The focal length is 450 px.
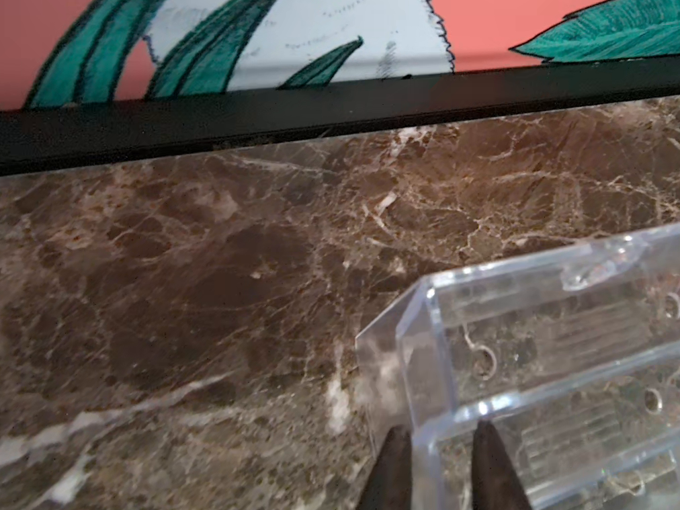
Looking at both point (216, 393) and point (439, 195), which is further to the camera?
point (439, 195)

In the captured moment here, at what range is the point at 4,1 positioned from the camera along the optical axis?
0.160 m

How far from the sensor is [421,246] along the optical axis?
185 mm

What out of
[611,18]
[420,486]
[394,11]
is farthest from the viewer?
[611,18]

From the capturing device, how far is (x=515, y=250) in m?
0.189

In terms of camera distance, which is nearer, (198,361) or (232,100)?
(198,361)

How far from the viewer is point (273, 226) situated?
0.183m

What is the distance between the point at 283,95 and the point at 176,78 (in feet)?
0.146

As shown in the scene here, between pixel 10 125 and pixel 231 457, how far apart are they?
14.8 cm

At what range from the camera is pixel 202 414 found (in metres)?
0.166

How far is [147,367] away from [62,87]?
4.40 inches

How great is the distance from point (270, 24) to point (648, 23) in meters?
0.216

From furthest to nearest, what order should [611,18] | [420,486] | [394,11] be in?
[611,18] > [394,11] > [420,486]

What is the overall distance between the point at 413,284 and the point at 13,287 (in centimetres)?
13.0

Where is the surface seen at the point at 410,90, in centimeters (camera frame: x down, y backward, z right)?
(-8.0, -22.5, 3.7)

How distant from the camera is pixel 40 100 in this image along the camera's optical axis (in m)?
0.205

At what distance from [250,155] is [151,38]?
0.177 feet

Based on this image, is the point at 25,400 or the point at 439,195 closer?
the point at 25,400

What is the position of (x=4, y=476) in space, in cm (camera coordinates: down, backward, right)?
(5.6, -15.9, -9.0)

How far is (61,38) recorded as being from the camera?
177mm

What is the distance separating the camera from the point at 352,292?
17.9 centimetres

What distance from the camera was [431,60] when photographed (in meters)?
0.224

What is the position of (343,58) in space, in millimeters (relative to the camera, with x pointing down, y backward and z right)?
(-88, -212, 2)
